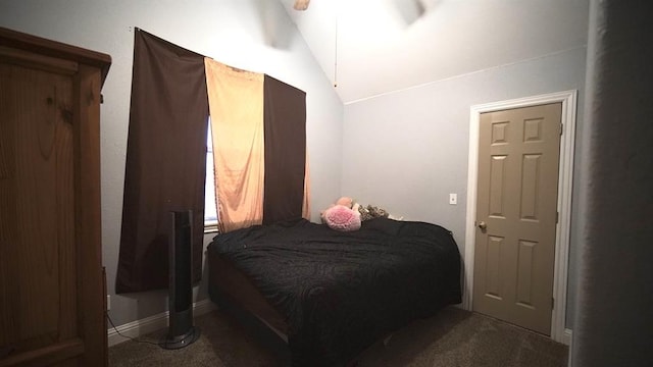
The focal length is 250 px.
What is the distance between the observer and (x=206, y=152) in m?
2.25

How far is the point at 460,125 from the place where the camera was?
8.33 feet

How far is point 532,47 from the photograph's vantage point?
2102 mm

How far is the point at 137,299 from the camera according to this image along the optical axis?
196 cm

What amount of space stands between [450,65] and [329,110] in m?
1.54

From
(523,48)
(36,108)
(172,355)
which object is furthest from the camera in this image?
(523,48)

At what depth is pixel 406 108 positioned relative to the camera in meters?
2.94

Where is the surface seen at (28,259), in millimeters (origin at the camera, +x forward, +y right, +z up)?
(644, -774, -197)

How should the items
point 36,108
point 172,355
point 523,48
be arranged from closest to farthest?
1. point 36,108
2. point 172,355
3. point 523,48

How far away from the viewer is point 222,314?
2.29 meters

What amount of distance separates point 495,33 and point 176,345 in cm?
360

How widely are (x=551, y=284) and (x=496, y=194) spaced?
844 mm

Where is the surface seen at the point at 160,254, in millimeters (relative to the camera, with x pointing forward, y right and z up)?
(2012, -1343, -574)

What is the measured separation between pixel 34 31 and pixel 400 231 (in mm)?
3128

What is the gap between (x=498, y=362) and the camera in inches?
69.1

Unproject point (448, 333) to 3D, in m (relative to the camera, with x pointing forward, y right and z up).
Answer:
(2.07, 1.02, -1.26)

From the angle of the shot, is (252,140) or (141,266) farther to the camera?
(252,140)

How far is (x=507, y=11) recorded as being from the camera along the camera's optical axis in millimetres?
2006

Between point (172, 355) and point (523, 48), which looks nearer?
point (172, 355)

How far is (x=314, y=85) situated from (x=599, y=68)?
10.4ft

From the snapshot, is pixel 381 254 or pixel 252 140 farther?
pixel 252 140

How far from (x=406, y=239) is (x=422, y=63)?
72.3 inches

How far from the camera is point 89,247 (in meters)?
0.71
